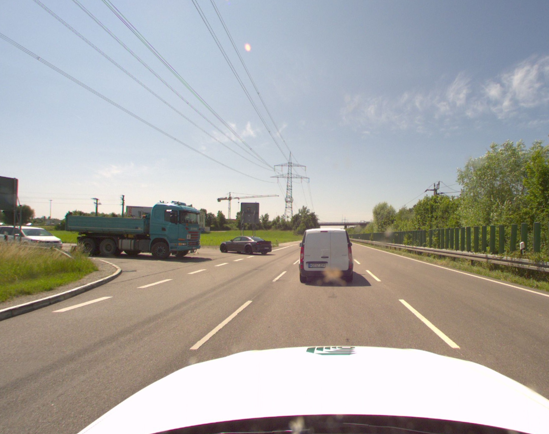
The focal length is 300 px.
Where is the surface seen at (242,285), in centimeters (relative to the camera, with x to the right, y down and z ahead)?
(-91, 210, 952)

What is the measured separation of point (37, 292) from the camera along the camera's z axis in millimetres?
8597

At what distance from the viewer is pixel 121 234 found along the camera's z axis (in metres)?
20.6

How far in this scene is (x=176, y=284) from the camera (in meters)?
10.2

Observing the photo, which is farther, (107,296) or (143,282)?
(143,282)

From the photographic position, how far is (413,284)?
8252mm

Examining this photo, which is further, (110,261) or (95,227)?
(95,227)

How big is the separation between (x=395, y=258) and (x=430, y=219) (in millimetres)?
8166

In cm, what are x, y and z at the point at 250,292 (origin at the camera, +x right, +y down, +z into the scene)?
(-58, 200, 811)

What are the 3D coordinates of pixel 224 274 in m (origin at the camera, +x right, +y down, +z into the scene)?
(-1.88, 2.26, 12.28)

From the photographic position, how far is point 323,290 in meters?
8.25

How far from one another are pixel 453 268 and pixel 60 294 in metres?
13.6

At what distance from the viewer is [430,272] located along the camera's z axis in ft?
36.5

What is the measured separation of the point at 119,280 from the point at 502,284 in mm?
12648

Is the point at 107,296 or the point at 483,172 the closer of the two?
the point at 107,296

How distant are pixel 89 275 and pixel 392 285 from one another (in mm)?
10756

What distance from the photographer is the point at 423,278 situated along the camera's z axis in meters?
9.39

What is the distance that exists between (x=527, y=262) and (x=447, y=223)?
510 inches

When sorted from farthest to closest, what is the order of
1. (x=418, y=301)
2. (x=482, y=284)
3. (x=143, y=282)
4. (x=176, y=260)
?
(x=176, y=260) > (x=143, y=282) > (x=482, y=284) > (x=418, y=301)

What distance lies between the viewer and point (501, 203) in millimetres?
14868

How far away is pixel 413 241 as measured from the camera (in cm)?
2193

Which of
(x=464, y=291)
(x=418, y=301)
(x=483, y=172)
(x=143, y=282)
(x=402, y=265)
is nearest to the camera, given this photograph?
(x=418, y=301)

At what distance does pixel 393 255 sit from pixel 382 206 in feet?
99.9
